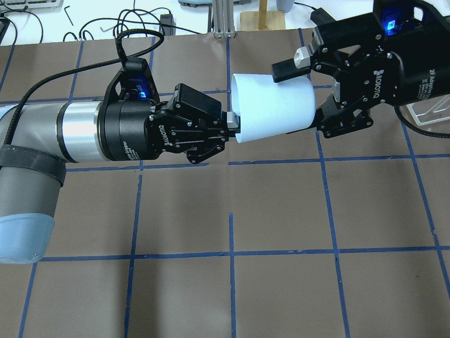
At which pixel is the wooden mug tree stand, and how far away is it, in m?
(263, 19), 1.161 m
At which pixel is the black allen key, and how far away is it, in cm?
(66, 13), 128.2 cm
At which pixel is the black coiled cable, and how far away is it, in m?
(128, 16), 1.229 m
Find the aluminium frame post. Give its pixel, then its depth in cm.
(223, 10), 97.0 cm
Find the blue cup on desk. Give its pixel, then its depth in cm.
(284, 6), 118.1 cm
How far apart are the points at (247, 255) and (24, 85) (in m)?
0.859
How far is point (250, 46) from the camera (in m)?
1.047
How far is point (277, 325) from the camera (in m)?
0.715
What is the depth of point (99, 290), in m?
0.768
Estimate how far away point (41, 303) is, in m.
0.764
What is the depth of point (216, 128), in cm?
38.8
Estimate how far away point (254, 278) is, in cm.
75.9
